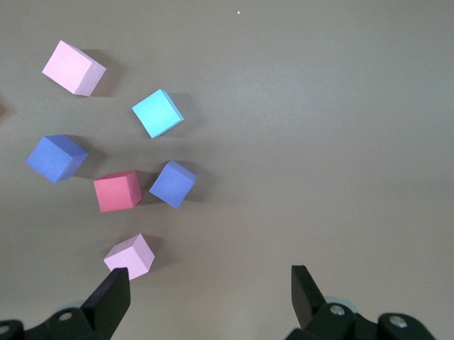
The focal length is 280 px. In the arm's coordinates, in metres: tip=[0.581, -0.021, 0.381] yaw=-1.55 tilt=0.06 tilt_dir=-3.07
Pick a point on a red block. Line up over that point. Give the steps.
Red block: at (117, 189)
Where the gripper would land: (220, 167)
Gap right in the image ≈ -0.184 m
Gap up in the image ≈ -0.026 m
Image right, in the arm's axes = (cos(yaw), sin(yaw)) = (cos(-1.55), sin(-1.55)) = (0.021, -1.000)
Image up, in the arm's axes = (-sin(yaw), cos(yaw)) = (1.000, 0.021)
Move = gap right · image right + gap up · image up = -0.184 · (0.021, -1.000) + (-0.026) · (1.000, 0.021) = (-0.030, 0.183) m
Goal = tip + move = (0.581, -0.021) + (-0.030, 0.183) = (0.551, 0.162) m
Distance to move = √((-0.030)² + 0.183²) = 0.185 m
Lined up before moving (within 0.02 m)? 0.185 ≥ 0.02, so no
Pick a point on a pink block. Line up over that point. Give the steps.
Pink block: at (69, 67)
Where the gripper would land: (220, 167)
Gap right in the image ≈ -0.242 m
Gap up in the image ≈ 0.182 m
Image right, in the arm's axes = (cos(yaw), sin(yaw)) = (cos(-1.55), sin(-1.55)) = (0.021, -1.000)
Image up, in the arm's axes = (-sin(yaw), cos(yaw)) = (1.000, 0.021)
Move = gap right · image right + gap up · image up = -0.242 · (0.021, -1.000) + 0.182 · (1.000, 0.021) = (0.177, 0.246) m
Goal = tip + move = (0.581, -0.021) + (0.177, 0.246) = (0.758, 0.225) m
Distance to move = √(0.177² + 0.246²) = 0.303 m
Lined up before moving (within 0.02 m)? 0.303 ≥ 0.02, so no
